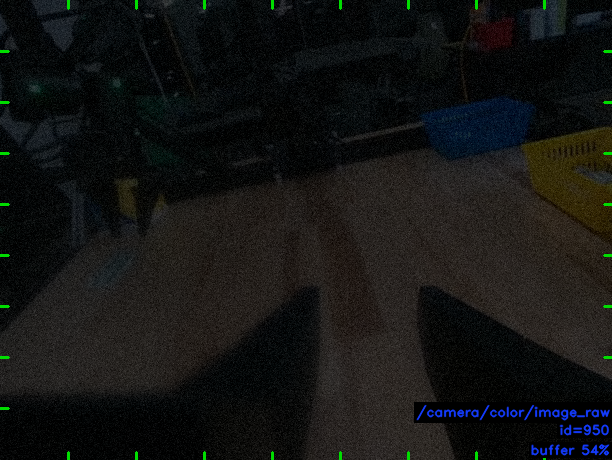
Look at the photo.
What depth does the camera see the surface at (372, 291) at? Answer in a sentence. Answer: The surface at (372, 291) sits about 38.9 centimeters away.
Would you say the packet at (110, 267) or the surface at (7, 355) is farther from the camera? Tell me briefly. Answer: the packet at (110, 267)
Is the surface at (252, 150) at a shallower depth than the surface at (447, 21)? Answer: yep
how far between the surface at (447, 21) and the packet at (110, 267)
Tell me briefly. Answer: roughly 390.1 centimeters
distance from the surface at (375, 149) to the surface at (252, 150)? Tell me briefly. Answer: Straight line: 39.0 centimeters.
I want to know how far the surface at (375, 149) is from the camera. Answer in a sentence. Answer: That's 74.3 centimeters.
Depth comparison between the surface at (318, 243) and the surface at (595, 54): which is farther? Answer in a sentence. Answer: It would be the surface at (595, 54).
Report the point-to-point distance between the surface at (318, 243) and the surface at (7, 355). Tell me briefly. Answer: Roughly 33.8 centimeters.
